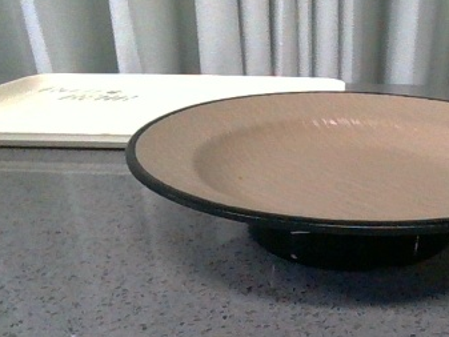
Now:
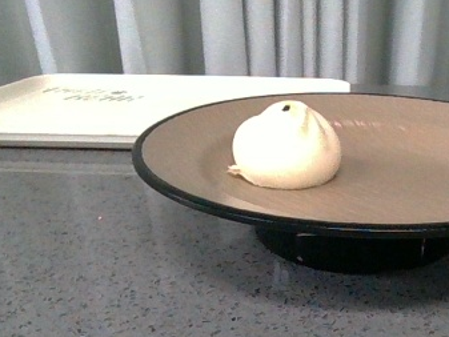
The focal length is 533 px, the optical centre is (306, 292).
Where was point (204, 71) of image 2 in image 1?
[199, 70]
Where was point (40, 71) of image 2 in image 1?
[35, 71]
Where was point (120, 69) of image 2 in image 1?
[116, 69]
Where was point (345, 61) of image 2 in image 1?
[340, 61]
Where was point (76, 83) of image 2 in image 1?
[72, 82]
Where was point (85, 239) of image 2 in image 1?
[78, 238]
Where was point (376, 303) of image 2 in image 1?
[367, 300]
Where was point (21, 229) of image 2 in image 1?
[15, 229]
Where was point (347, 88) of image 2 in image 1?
[342, 87]
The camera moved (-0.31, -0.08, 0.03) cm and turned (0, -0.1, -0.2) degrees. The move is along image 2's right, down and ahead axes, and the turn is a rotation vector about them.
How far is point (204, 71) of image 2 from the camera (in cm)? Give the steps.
In image 1: (199, 70)
Lens distortion: small
With the camera's turn undone = (199, 70) rotated by (0, 0.1, 0.2) degrees = (201, 70)
Shift in x = 201 - 204 = -3 px, too small to triangulate
Depth ~ 72.7 cm
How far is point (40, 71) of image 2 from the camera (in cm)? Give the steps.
In image 1: (35, 71)
Lens distortion: small
With the camera's turn undone = (35, 71) rotated by (0, 0.1, 0.2) degrees = (37, 70)
Shift in x = 37 - 40 = -3 px, too small to triangulate
Depth ~ 74.6 cm
